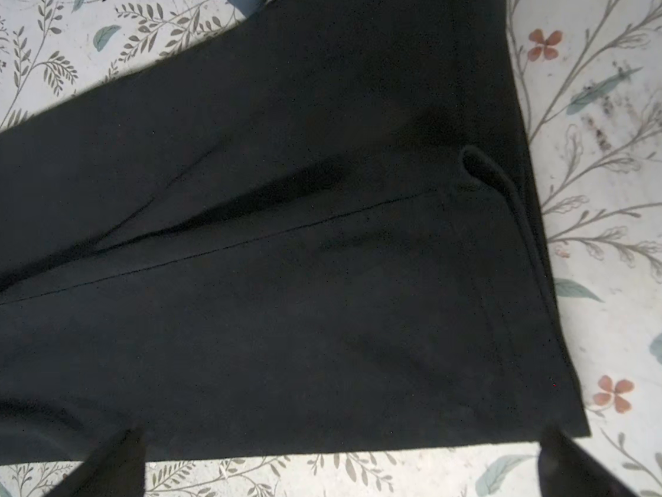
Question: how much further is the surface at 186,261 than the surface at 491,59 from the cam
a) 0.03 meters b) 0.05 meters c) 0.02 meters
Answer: b

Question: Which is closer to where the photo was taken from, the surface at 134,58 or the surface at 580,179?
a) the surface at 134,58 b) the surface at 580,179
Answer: b

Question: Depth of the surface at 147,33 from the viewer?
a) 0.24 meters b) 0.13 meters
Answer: a

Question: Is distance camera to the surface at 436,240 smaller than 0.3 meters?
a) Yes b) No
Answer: a

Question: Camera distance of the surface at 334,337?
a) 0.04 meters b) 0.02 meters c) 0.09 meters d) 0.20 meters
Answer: d

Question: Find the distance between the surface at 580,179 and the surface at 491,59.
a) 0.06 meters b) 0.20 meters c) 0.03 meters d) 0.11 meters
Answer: a

